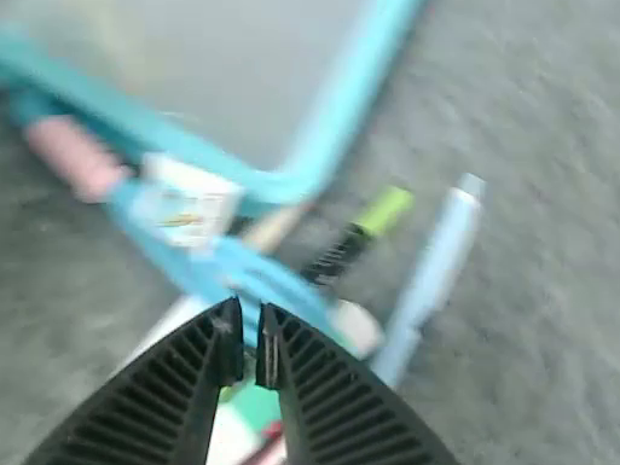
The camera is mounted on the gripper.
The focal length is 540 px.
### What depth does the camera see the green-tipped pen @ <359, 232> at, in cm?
Approximately 22 centimeters.

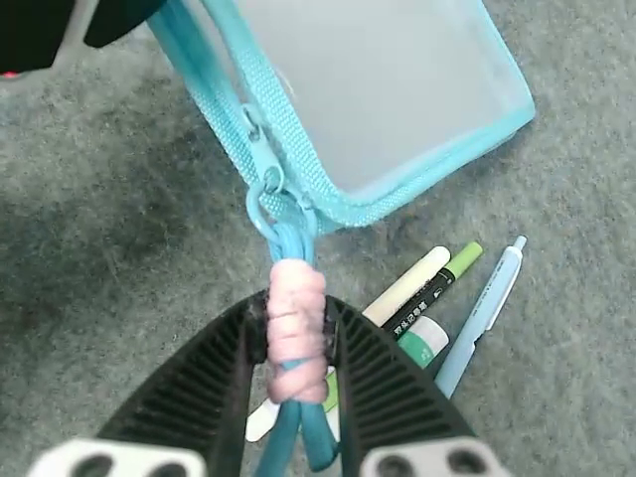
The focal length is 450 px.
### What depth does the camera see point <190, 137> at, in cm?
Approximately 24 centimeters.

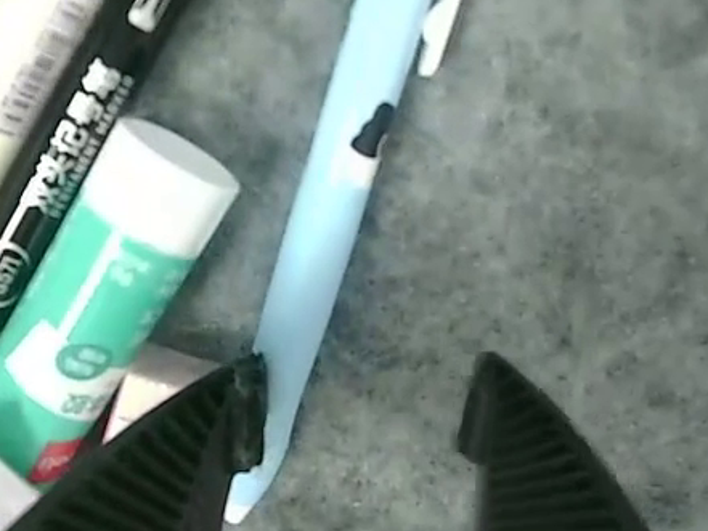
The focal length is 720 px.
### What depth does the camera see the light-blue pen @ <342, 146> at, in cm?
Approximately 11 centimeters.

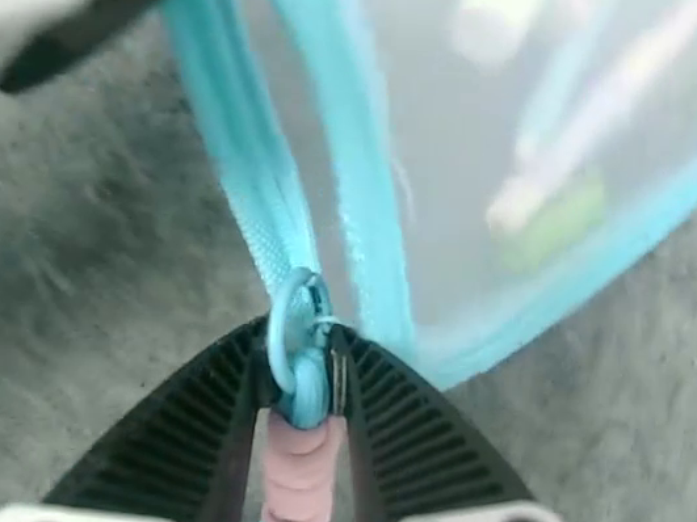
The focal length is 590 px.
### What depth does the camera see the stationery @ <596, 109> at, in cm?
Approximately 20 centimeters.

